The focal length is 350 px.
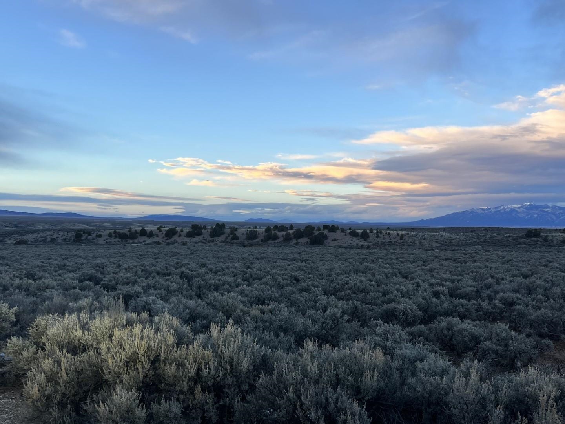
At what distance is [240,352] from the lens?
4.58 metres

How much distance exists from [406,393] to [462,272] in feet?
45.2

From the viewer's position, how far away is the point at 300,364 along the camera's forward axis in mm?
4393

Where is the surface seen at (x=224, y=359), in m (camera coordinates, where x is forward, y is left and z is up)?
(4.52, 0.74, -1.93)

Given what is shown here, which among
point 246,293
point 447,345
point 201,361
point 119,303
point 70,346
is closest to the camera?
point 201,361

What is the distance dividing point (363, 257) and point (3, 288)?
2049 cm

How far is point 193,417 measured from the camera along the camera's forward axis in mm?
3916

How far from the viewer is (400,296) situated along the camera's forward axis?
34.9 ft

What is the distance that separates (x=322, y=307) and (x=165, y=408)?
6362 millimetres

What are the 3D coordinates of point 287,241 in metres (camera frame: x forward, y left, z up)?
(53.50, -0.93, -4.62)

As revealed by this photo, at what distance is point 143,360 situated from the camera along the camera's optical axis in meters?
4.41

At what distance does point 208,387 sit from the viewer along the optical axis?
14.2 ft

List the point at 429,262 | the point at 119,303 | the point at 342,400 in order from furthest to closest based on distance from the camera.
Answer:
1. the point at 429,262
2. the point at 119,303
3. the point at 342,400

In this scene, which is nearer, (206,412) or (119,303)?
(206,412)

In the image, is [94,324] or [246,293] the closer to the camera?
[94,324]

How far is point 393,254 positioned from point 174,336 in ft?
79.4

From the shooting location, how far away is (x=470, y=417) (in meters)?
3.50

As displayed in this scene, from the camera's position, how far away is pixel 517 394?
3754 mm

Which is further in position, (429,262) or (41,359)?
(429,262)

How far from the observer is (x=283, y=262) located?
21.0 meters

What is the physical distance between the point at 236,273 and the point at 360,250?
23.3m

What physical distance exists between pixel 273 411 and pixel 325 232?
51645 millimetres

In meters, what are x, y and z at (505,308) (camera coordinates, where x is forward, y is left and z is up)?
(9.49, -6.30, -2.73)
